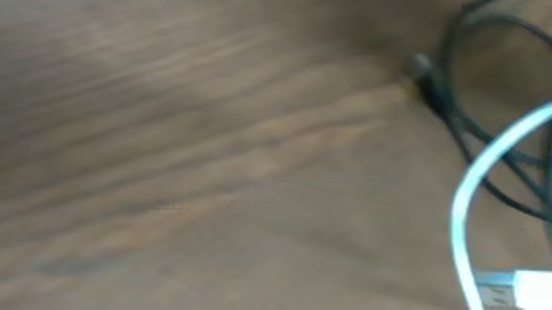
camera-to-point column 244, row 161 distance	36.7 centimeters.
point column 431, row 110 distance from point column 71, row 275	23.4 centimeters.
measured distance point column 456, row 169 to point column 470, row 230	4.1 centimeters.
